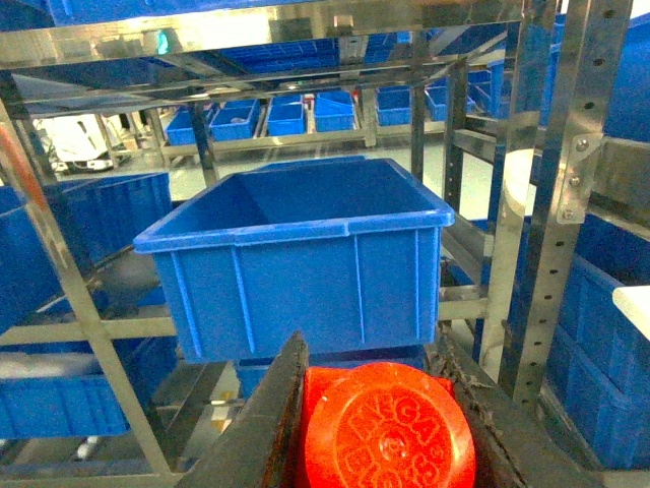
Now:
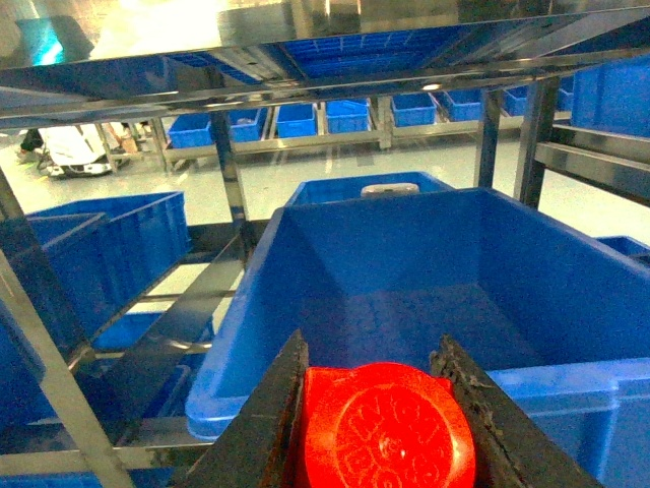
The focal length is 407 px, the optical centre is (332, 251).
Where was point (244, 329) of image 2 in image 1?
[178, 222]
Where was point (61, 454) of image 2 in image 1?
[66, 326]
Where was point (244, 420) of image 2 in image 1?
on the gripper
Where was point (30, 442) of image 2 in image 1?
[46, 320]
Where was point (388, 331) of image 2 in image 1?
hidden
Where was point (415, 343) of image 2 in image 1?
hidden
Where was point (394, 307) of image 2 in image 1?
hidden
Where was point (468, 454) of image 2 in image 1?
on the gripper
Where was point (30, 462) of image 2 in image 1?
[47, 331]
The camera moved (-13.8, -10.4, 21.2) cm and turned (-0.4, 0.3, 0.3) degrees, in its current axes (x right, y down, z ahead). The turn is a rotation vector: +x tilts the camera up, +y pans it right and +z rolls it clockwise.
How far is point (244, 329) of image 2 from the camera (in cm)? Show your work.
Same point in image 1: (178, 222)
Lens distortion: small
Corrected for the turn = (178, 222) rotated by (0.4, -0.3, -0.3) degrees = (175, 220)
Parallax in y = 220 − 329 = -109 px
Pixels from centre = 220 − 251 = -31 px
Depth = (focal length × move down − pixels from centre × move ahead) / parallax = (407 × (-10.4) − (-31) × 21.2) / (-109) = (-4232.8 − (-657.2)) / (-109) = -3575.6 / (-109) = 32.8 cm
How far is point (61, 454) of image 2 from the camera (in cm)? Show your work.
Same point in image 1: (66, 326)
Lens distortion: small
Corrected for the turn = (66, 326) rotated by (0.4, -0.3, -0.3) degrees = (64, 325)
Parallax in y = 325 − 454 = -129 px
Pixels from centre = 325 − 251 = 74 px
Depth = (focal length × move down − pixels from centre × move ahead) / parallax = (407 × (-10.4) − 74 × 21.2) / (-129) = (-4232.8 − 1568.8) / (-129) = -5801.6 / (-129) = 45.0 cm
